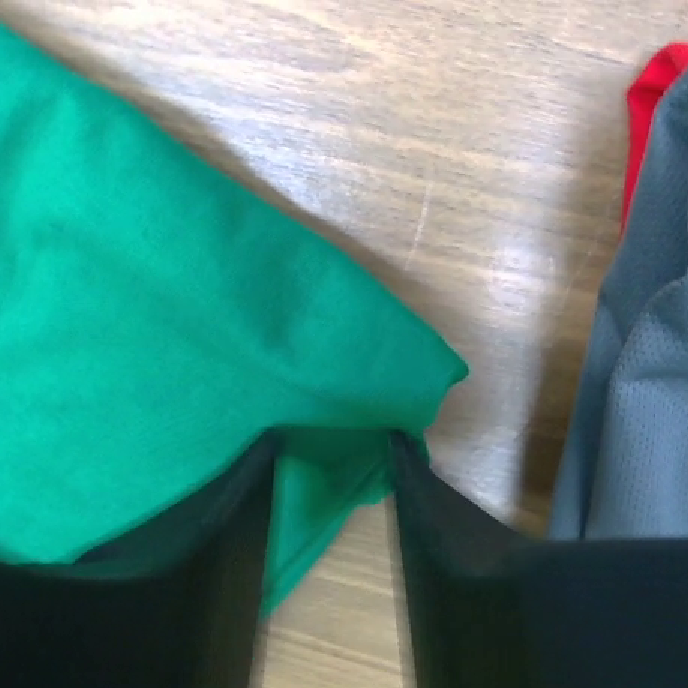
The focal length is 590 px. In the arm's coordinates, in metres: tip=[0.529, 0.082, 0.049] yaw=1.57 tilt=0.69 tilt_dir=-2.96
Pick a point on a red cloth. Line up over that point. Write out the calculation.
Red cloth: pixel (672, 59)
Going straight down, the gripper lands at: (342, 420)
Error right in the image: about 0.079 m
Error up in the image: about 0.090 m
Image right, in the arm's axes = (cos(yaw), sin(yaw)) = (cos(1.57), sin(1.57)) = (0.001, 1.000)
Image up, in the arm's axes = (-sin(yaw), cos(yaw)) = (-1.000, 0.001)
Move = error right * image right + error up * image up = 0.079 * (0.001, 1.000) + 0.090 * (-1.000, 0.001) = (-0.090, 0.079) m
Target = tip + move = (0.529, 0.082) + (-0.090, 0.079) = (0.439, 0.161) m
Length of the move = sqrt((-0.090)^2 + 0.079^2) = 0.120 m
Lined up before moving (within 0.02 m)? 0.120 >= 0.02, so no
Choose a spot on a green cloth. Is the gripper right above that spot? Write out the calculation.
Green cloth: pixel (99, 315)
Going straight down, the gripper lands at: (342, 420)
Error right in the image: about -0.072 m
Error up in the image: about 0.029 m
Image right, in the arm's axes = (cos(yaw), sin(yaw)) = (cos(1.57), sin(1.57)) = (0.001, 1.000)
Image up, in the arm's axes = (-sin(yaw), cos(yaw)) = (-1.000, 0.001)
Move = error right * image right + error up * image up = -0.072 * (0.001, 1.000) + 0.029 * (-1.000, 0.001) = (-0.029, -0.072) m
Target = tip + move = (0.529, 0.082) + (-0.029, -0.072) = (0.500, 0.010) m
Length of the move = sqrt((-0.029)^2 + (-0.072)^2) = 0.078 m
Lined up (within 0.02 m)? 0.078 >= 0.02, so no
